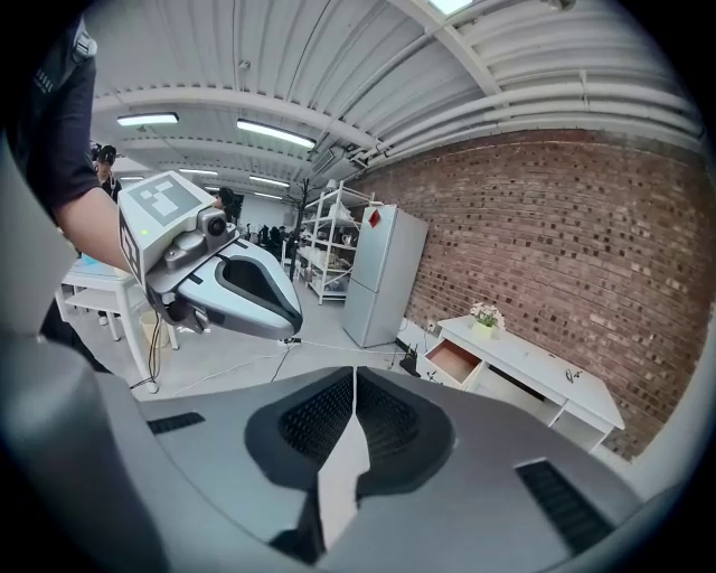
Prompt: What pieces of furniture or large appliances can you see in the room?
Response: A fridge, shelving rack, desk and table

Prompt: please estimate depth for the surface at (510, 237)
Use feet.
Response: About 3.6 feet

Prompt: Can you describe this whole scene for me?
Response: This is a wide fisheye view of a large indoor workspace with a white ribbed ceiling, strip lights and a brick wall on the right. A person's arm reaches in on the left beside a grey and white gripper, while another gripper's dark-lined jaws fill the bottom of the view. Farther back are a pale refrigerator, white shelves, a white desk with an open drawer and potted flowers, and some people.

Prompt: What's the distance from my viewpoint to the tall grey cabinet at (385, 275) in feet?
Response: About 5.5 feet

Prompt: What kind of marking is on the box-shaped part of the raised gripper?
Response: A black-and-white square marker pattern

